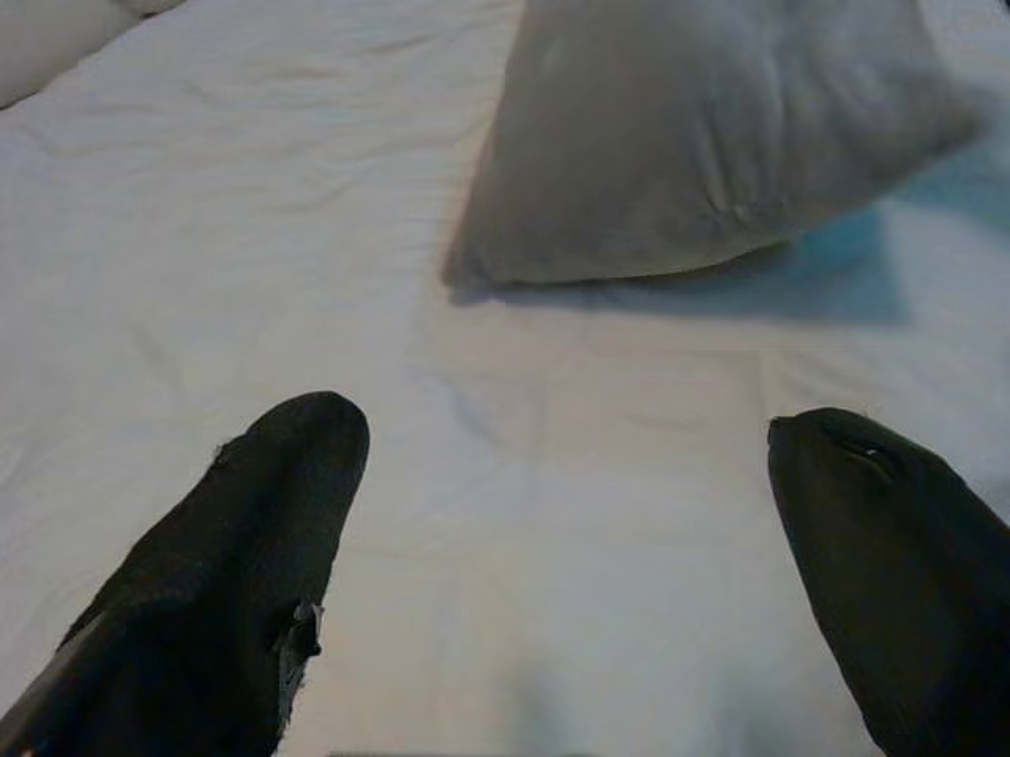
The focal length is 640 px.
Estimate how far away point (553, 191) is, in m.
0.341
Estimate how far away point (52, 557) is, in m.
0.366
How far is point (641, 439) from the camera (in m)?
0.329
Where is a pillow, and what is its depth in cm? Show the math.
Position in the image: (674, 134)
Edges: (486, 142), (963, 142)
Size in pixels = 963 − 486 = 477 px
True size ≈ 23.5 cm
Depth = focal length × true size / size in pixels = 640 × 23.5 / 477 = 31.5 cm
